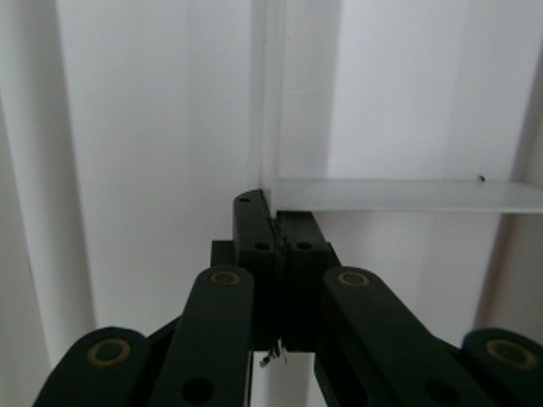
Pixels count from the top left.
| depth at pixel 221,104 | 0.13 m |
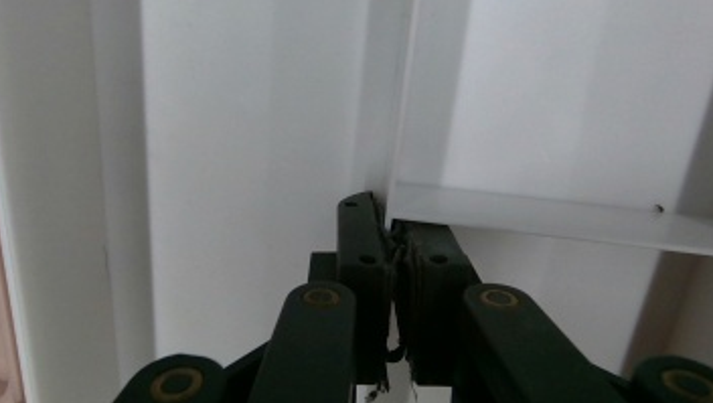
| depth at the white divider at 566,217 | 0.12 m |
